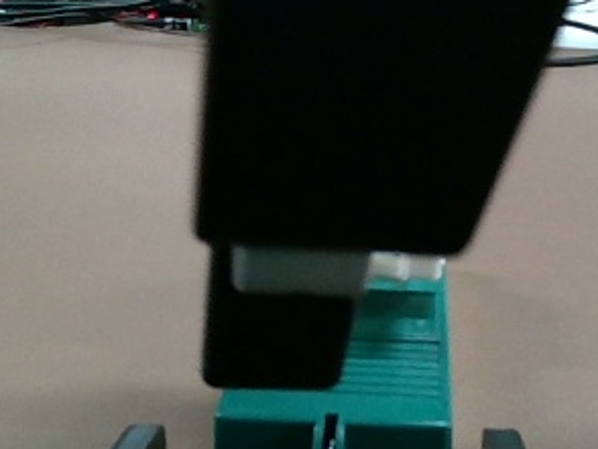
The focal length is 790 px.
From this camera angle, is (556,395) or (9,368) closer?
(556,395)

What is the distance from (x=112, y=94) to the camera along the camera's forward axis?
0.483 m

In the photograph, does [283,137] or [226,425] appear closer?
[283,137]

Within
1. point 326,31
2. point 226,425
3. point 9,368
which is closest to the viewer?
point 326,31

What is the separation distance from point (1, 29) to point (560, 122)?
19.62 inches

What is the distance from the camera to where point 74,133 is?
407 mm

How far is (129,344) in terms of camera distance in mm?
222

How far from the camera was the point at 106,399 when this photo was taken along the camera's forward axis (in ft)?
0.652

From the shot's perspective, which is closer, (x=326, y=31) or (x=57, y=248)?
(x=326, y=31)

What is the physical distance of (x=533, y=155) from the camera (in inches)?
14.37

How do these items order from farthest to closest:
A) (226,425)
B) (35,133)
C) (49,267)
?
1. (35,133)
2. (49,267)
3. (226,425)

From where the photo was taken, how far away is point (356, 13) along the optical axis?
7.4cm

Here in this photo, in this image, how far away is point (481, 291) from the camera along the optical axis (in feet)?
0.794

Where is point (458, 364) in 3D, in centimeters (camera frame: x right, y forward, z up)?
(4.2, 20.6, -3.7)

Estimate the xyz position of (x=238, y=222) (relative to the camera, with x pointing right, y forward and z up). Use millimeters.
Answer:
(-7, 91, 0)

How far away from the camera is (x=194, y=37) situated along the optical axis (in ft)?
2.149

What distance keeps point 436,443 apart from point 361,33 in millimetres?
88

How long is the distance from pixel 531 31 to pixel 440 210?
0.077 feet

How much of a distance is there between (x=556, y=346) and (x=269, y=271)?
13.6cm

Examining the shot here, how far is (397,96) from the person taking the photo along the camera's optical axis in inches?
3.13

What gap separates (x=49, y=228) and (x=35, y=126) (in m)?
0.140

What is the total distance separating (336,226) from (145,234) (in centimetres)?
20.7

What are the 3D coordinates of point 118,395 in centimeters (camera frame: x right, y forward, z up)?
(-4.3, 20.0, -4.2)
